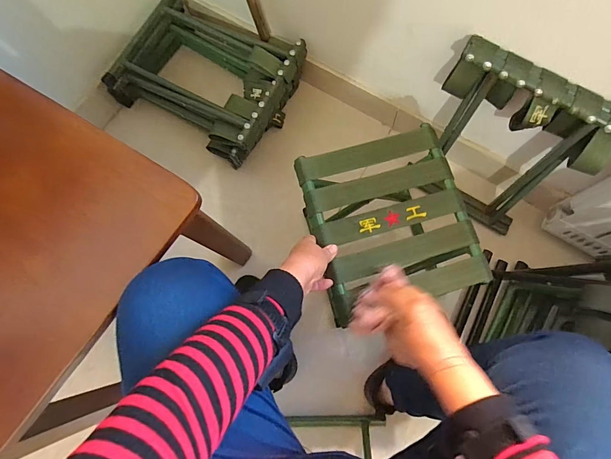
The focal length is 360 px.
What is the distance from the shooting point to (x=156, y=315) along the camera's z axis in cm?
38.5

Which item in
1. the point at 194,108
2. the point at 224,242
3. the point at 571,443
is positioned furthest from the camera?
the point at 194,108

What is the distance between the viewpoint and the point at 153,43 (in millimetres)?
937

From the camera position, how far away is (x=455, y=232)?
57.5 centimetres

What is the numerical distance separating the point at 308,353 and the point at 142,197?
0.521 m

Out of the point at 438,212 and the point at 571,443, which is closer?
the point at 571,443

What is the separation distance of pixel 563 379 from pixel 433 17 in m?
0.604

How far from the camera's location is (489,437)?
329 mm

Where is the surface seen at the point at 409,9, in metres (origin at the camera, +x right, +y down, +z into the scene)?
(0.191, -0.396, 0.630)

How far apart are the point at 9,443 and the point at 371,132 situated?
91.5cm

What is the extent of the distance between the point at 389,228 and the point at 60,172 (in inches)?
19.09

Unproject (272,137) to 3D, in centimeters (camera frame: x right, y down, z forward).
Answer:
(-8.6, -25.2, 98.9)

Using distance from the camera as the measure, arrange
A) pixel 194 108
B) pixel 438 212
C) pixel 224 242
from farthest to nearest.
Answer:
pixel 194 108 → pixel 224 242 → pixel 438 212

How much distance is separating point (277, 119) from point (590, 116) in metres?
0.688

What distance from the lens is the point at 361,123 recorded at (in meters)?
0.993

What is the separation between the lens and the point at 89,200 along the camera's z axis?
0.501 metres

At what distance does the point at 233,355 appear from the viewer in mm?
346

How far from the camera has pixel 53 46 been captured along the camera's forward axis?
81.2 centimetres

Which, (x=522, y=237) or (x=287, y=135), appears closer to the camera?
(x=522, y=237)

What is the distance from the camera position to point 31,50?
795mm

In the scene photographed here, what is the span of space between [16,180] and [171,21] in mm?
631

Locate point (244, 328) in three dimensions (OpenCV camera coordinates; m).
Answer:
(-0.061, 0.102, 0.371)
